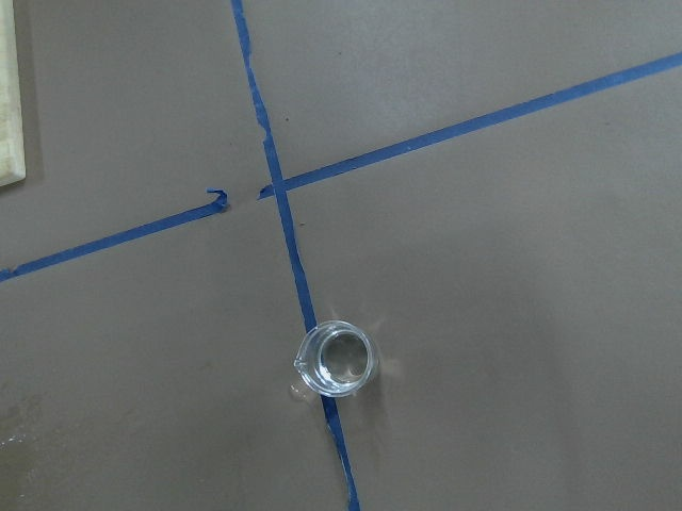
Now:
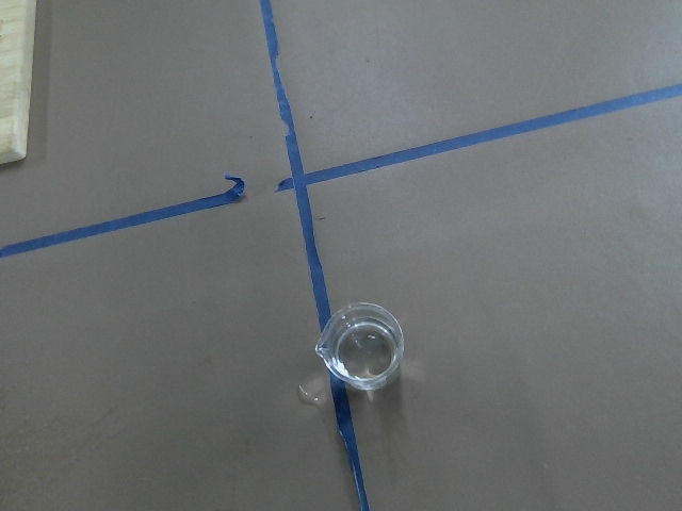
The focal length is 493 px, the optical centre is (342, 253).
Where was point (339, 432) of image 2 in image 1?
[327, 425]
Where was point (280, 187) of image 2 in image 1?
[262, 195]
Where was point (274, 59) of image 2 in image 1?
[247, 58]
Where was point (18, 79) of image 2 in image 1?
[7, 100]
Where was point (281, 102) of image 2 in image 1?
[257, 105]
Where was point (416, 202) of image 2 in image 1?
[391, 203]
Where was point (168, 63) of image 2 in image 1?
[146, 69]
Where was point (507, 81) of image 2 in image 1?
[482, 66]
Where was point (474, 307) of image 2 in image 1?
[448, 305]
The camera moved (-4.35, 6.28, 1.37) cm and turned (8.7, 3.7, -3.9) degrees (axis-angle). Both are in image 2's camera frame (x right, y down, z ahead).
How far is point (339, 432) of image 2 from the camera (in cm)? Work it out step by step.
Match in image 1: (327, 425)
Lens distortion: small
With the camera's turn undone = (327, 425) rotated by (-8.7, -3.7, 3.9) degrees = (278, 513)
Disparity in y = 513 - 432 = 81 px
Pixels from centre = 513 - 253 = 260 px
Depth = (focal length * move down - pixels from centre * move ahead) / disparity = (493 * 6.28 - 260 * 1.37) / 81 = (3096.04 - 356.2) / 81 = 2739.84 / 81 = 33.8 cm
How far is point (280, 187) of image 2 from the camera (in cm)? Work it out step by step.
Match in image 1: (262, 195)
Lens distortion: small
With the camera's turn undone = (262, 195) rotated by (-8.7, -3.7, 3.9) degrees = (231, 263)
Disparity in y = 263 - 187 = 76 px
Pixels from centre = 263 - 253 = 10 px
Depth = (focal length * move down - pixels from centre * move ahead) / disparity = (493 * 6.28 - 10 * 1.37) / 76 = (3096.04 - 13.7) / 76 = 3082.34 / 76 = 40.6 cm
